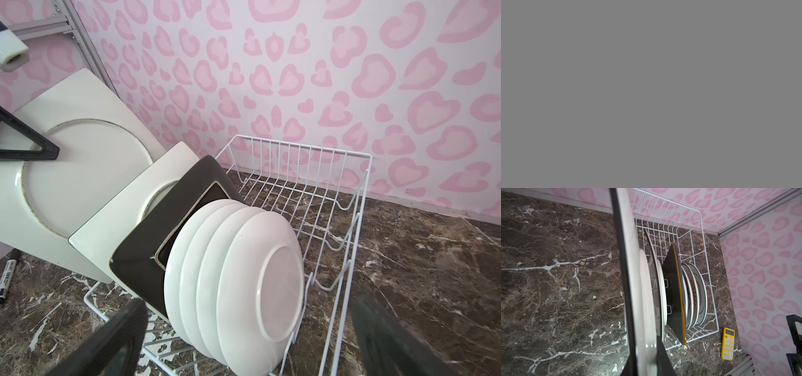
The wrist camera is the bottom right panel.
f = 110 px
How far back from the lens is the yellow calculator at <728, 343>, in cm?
~53.7cm
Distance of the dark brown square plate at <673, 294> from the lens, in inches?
~9.5in
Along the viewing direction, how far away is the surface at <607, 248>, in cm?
~37.4cm
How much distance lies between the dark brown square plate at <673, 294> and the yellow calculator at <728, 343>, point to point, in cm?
~53.3cm
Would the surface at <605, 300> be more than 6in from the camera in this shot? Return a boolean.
true
